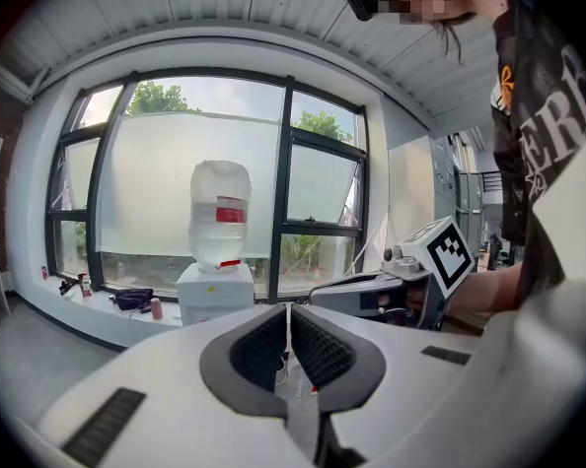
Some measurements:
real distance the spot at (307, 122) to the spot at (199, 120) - 1009 mm.
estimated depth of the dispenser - 510 mm.
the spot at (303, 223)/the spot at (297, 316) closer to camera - The spot at (297, 316).
